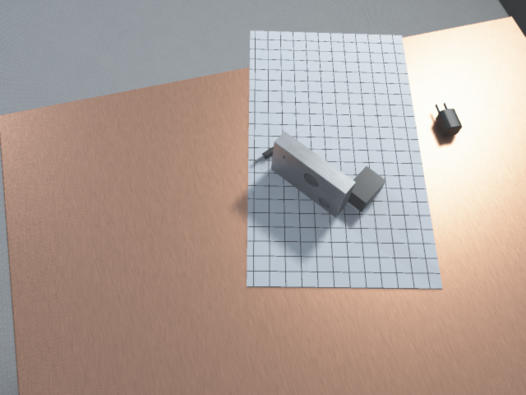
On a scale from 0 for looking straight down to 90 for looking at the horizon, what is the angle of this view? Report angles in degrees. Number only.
27
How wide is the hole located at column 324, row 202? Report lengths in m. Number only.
0.018
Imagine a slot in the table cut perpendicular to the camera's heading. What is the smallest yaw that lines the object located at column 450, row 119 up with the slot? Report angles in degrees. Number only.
78
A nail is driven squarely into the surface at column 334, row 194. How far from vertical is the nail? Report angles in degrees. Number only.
90
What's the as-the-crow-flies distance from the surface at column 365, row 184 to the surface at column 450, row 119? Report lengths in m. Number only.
0.169
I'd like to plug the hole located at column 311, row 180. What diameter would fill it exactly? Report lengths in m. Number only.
0.023
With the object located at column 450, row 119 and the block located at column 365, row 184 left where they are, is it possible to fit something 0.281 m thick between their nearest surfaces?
no
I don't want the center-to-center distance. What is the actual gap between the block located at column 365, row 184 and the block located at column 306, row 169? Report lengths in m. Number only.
0.008
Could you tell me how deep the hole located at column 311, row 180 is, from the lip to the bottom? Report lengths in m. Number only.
0.005
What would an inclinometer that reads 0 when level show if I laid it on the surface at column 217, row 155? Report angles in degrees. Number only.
0
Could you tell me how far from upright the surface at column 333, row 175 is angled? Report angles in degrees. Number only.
90
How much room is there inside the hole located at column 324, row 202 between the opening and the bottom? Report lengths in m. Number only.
0.003
